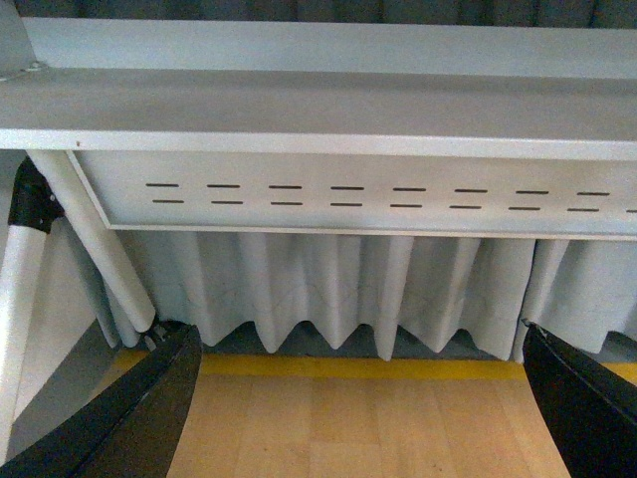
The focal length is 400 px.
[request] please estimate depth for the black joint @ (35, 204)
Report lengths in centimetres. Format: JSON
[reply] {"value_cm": 51}
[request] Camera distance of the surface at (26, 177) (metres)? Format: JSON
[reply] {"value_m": 0.50}
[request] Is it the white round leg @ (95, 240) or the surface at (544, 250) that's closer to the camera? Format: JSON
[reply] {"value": "white round leg @ (95, 240)"}
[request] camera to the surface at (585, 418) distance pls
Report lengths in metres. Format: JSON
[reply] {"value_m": 0.08}
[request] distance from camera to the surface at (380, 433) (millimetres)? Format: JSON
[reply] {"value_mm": 695}
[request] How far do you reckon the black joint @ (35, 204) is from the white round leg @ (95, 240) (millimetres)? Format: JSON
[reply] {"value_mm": 89}
